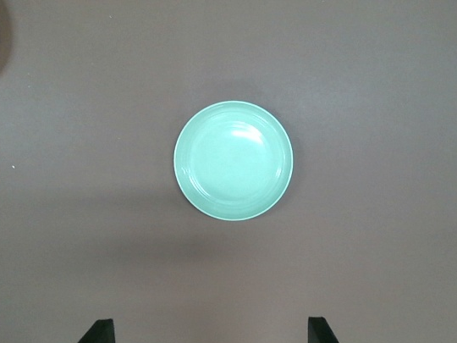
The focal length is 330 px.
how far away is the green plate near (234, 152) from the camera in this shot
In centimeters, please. 55.8cm
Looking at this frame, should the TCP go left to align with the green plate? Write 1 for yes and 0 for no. 0
